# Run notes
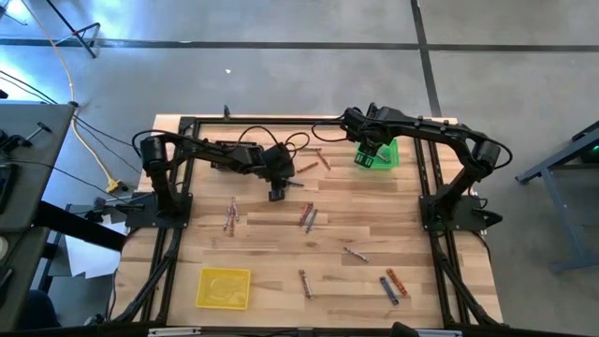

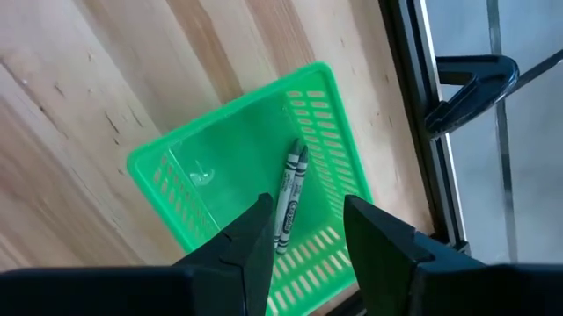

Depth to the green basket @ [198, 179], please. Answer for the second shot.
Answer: Roughly 199mm
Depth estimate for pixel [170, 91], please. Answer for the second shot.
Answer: Roughly 178mm
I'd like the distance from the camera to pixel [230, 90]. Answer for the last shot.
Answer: Roughly 192mm
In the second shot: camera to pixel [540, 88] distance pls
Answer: Roughly 1718mm
